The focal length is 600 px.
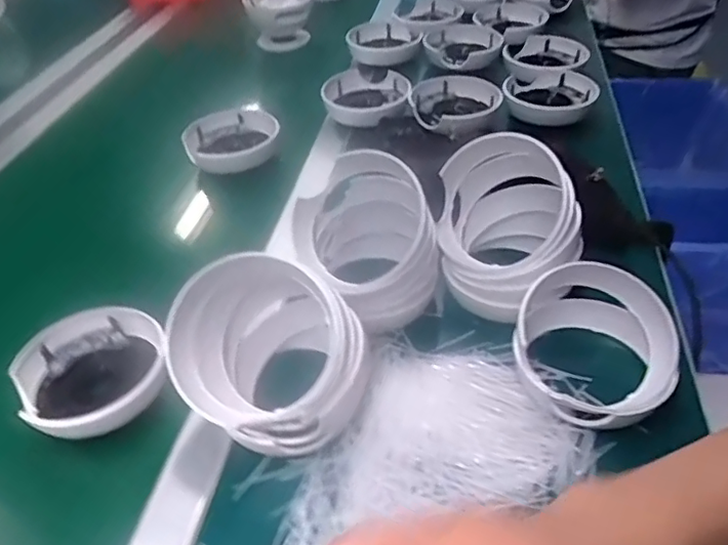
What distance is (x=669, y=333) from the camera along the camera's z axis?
459 mm

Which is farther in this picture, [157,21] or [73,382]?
[157,21]

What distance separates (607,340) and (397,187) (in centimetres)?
22.2

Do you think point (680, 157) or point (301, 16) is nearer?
point (301, 16)

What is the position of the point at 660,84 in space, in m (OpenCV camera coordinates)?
(0.563, -0.357, 1.140)

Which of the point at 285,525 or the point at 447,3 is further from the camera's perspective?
the point at 447,3

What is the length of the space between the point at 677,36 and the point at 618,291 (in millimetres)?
958

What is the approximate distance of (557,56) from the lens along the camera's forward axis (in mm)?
915

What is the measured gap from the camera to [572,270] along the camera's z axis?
0.483 meters

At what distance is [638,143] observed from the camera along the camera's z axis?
1185mm

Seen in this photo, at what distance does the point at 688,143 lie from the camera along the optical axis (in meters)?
1.162

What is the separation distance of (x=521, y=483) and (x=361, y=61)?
709 millimetres

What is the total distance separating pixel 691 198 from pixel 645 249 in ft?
1.365

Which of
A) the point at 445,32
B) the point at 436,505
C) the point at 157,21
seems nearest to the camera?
the point at 436,505

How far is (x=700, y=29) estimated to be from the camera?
120.9 centimetres

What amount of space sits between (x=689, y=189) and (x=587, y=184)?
439 millimetres

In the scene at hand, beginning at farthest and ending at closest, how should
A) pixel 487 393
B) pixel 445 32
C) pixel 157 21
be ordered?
pixel 157 21 → pixel 445 32 → pixel 487 393

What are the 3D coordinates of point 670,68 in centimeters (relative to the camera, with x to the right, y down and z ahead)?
(65.9, -44.1, 129.6)

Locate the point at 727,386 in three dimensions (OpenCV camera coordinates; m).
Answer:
(0.706, 0.222, 1.168)

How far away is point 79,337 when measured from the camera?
1.687ft

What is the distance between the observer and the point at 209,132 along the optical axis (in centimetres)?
76.8

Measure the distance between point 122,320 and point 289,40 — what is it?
0.691 meters

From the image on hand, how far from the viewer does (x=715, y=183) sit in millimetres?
905
